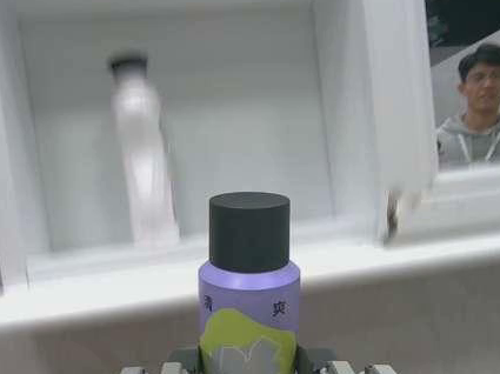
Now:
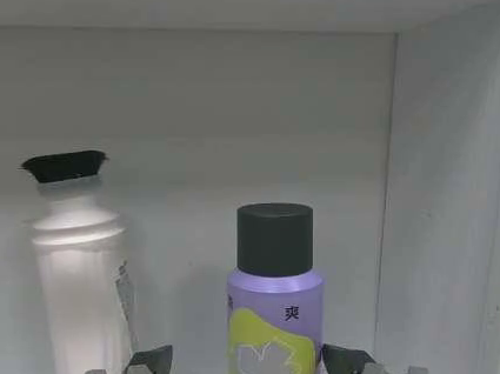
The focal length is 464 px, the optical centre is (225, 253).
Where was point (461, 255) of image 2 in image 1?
[356, 103]
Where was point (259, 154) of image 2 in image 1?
[238, 81]
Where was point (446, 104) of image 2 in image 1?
[337, 28]
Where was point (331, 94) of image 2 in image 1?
[277, 44]
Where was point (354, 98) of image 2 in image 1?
[292, 45]
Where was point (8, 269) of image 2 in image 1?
[92, 156]
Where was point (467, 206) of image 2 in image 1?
[353, 74]
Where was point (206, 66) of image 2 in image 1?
[202, 32]
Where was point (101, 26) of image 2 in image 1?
[142, 12]
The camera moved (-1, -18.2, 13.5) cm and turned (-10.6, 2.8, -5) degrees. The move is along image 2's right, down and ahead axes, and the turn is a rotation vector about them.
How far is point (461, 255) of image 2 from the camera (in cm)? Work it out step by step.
Same point in image 1: (356, 103)
Lens distortion: small
Without the rotation = (356, 103) rotated by (10.6, -2.8, 5) degrees = (358, 16)
Shift in y = 16 - 255 = -239 px
Pixels from centre = 16 - 253 = -237 px
Depth = (focal length * move down - pixels from centre * move ahead) / shift = (464 * (-18.2) - (-237) * 13.5) / (-239) = (-8444.8 - (-3199.5)) / (-239) = -5245.3 / (-239) = 21.9 cm
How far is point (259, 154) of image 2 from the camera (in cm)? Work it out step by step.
Same point in image 1: (238, 81)
Lens distortion: small
Without the rotation = (238, 81) rotated by (10.6, -2.8, 5) degrees = (236, -24)
Shift in y = -24 - 154 = -178 px
Pixels from centre = -24 - 253 = -277 px
Depth = (focal length * move down - pixels from centre * move ahead) / shift = (464 * (-18.2) - (-277) * 13.5) / (-178) = (-8444.8 - (-3739.5)) / (-178) = -4705.3 / (-178) = 26.4 cm
